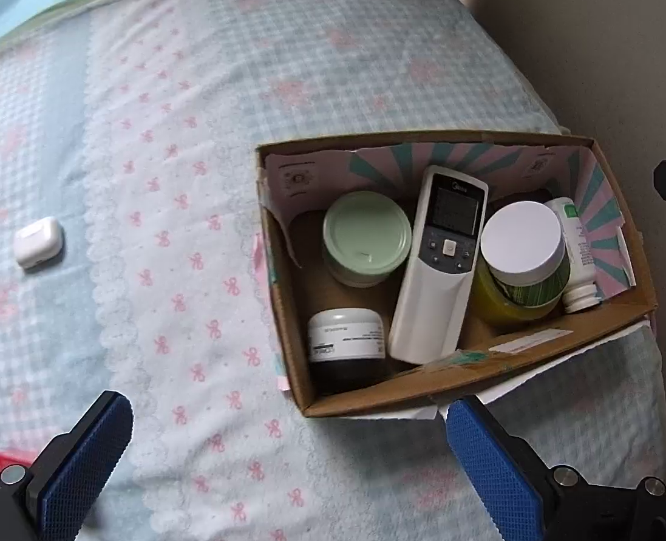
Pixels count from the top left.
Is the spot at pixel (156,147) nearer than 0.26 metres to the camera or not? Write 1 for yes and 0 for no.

0

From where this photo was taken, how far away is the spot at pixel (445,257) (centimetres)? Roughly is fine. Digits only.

29

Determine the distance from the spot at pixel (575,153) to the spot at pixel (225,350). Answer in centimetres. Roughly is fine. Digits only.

37

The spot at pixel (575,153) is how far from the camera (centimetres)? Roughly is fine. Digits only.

30

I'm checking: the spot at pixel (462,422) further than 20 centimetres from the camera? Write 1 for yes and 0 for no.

0

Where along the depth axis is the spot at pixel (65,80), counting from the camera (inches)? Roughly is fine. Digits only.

14

